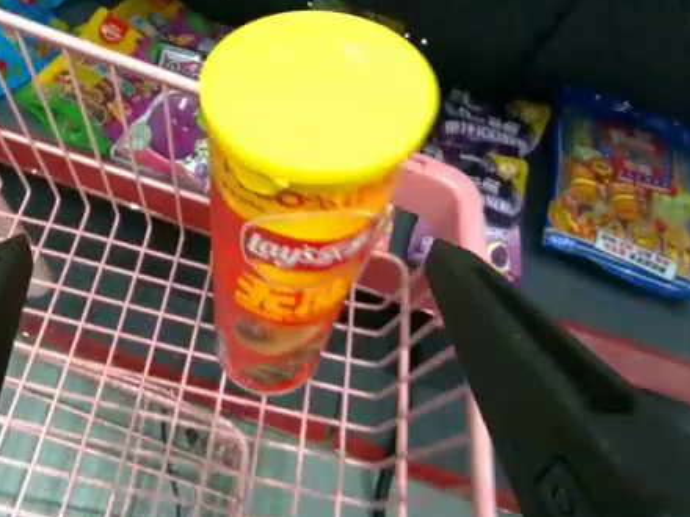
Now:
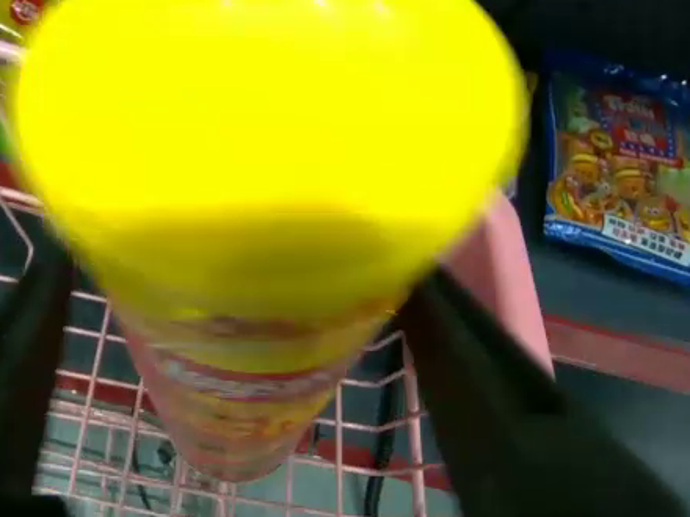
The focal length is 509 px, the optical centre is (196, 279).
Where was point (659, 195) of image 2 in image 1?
[650, 217]
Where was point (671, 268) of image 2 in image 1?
[656, 281]
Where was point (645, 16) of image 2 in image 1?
[649, 63]
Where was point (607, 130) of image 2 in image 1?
[608, 159]
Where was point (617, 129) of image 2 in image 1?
[617, 159]
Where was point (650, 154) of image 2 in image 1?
[645, 182]
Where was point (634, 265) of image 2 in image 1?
[623, 276]
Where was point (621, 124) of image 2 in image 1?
[622, 155]
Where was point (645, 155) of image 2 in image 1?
[641, 183]
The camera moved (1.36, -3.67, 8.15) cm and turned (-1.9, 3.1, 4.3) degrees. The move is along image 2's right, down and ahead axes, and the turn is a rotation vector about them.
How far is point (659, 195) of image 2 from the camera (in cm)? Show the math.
In image 1: (650, 217)
Lens distortion: small
With the camera's turn undone = (650, 217) rotated by (1.9, -3.1, -4.3) degrees = (599, 171)
Parallax in x = 599 − 659 = -60 px
Pixels from centre = 599 − 196 = 403 px
Depth = (focal length × move right − pixels from centre × move ahead) ÷ parallax = (509 × 1.36 − 403 × 8.15) ÷ (-60) = (692.24 − 3284.45) ÷ (-60) = -2592.21 ÷ (-60) = 43.2 cm
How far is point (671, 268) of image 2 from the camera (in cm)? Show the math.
In image 1: (656, 281)
Lens distortion: small
With the camera's turn undone = (656, 281) rotated by (1.9, -3.1, -4.3) degrees = (607, 232)
Parallax in x = 607 − 671 = -64 px
Pixels from centre = 607 − 196 = 411 px
Depth = (focal length × move right − pixels from centre × move ahead) ÷ parallax = (509 × 1.36 − 411 × 8.15) ÷ (-64) = (692.24 − 3349.65) ÷ (-64) = -2657.41 ÷ (-64) = 41.5 cm
